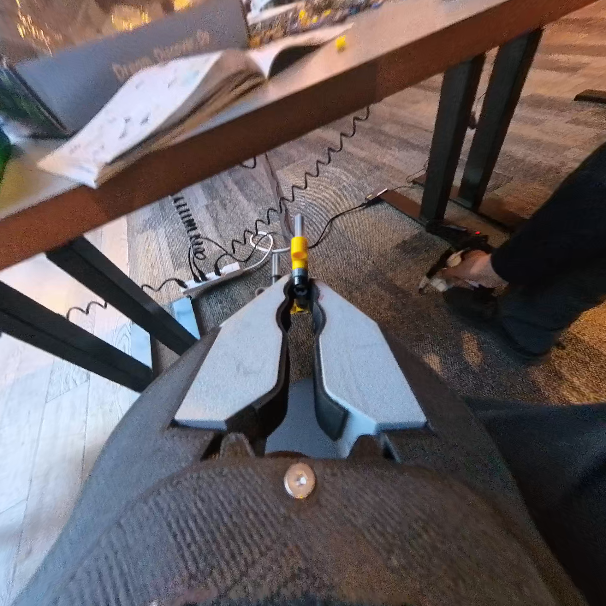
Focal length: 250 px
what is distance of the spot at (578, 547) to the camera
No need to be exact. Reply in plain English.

The spot at (578, 547) has a depth from the camera of 119mm.

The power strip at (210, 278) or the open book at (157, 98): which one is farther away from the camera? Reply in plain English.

Between the open book at (157, 98) and the power strip at (210, 278), the one that lies farther from the camera is the power strip.

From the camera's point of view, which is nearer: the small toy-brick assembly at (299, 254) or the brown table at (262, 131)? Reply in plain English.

Of the small toy-brick assembly at (299, 254) and the brown table at (262, 131), the one in front from the camera's view is the small toy-brick assembly.

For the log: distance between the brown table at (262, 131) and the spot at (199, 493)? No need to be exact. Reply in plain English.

A string stretched from the brown table at (262, 131) to the spot at (199, 493) would measure 241mm.

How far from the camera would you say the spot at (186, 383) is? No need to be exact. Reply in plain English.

The z-distance from the camera to the spot at (186, 383) is 74mm.

